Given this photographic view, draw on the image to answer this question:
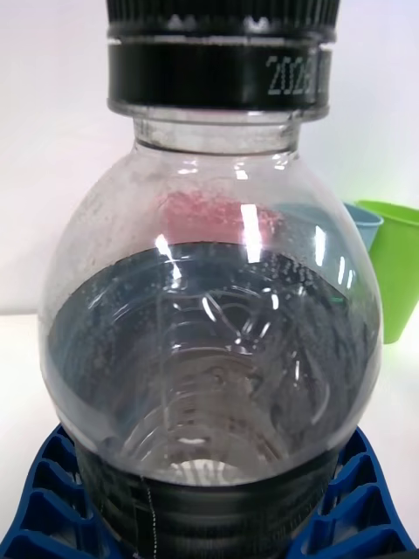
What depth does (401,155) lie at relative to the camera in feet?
2.06

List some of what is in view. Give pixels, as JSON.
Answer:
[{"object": "bottle", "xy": [210, 349]}]

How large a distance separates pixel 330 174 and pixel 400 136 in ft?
0.48

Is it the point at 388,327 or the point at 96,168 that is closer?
the point at 96,168

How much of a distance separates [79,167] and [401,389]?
56.4 centimetres

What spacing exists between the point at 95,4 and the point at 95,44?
0.04 m

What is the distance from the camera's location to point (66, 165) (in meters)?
0.46

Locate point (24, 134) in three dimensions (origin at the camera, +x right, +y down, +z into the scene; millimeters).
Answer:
(-233, -187, 432)

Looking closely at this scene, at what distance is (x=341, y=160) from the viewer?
592 millimetres

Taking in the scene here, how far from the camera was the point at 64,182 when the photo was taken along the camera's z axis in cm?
47.1

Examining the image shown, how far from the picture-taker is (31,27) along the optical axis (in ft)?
1.28

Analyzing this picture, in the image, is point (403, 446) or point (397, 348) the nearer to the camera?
point (403, 446)

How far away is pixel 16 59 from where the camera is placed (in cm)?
39.8

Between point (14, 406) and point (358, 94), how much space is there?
653 mm

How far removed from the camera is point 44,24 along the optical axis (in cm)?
39.1

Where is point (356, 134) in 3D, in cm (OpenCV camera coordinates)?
(25.1, -24.9, 57.6)

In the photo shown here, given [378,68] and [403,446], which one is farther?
[378,68]

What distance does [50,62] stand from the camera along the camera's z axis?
407mm
